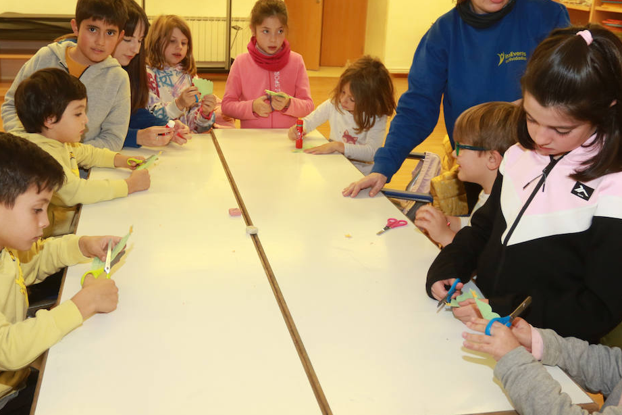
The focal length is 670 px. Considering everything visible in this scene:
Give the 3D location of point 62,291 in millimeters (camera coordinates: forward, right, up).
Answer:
(1464, -552, -187)

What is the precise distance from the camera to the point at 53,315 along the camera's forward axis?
128 centimetres

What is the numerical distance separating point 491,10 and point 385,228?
830mm

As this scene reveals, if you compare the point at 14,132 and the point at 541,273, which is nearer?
the point at 541,273

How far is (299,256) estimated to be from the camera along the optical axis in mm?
1714

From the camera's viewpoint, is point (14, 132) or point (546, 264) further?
point (14, 132)

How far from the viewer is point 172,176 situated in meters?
2.34

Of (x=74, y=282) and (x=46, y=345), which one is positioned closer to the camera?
(x=46, y=345)

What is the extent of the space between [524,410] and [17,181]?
1044 millimetres

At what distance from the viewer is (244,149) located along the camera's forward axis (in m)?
2.77

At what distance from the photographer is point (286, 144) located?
9.45 feet

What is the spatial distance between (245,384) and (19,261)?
0.76 metres

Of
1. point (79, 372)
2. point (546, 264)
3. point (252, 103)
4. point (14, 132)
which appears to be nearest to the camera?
point (79, 372)

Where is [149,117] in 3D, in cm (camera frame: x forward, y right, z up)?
(286, -70, 39)

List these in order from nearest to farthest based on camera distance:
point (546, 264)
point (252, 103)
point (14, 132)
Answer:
point (546, 264)
point (14, 132)
point (252, 103)

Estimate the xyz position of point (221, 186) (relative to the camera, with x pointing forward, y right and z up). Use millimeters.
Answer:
(2259, -307, 73)

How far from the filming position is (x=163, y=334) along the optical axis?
4.30 ft

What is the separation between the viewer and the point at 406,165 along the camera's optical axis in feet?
17.5

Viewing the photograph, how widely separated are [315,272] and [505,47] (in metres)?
1.09

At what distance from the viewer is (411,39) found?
384 inches

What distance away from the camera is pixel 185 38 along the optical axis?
3142 millimetres

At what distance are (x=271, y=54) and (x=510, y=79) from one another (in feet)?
4.72

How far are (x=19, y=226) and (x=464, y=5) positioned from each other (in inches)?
63.9
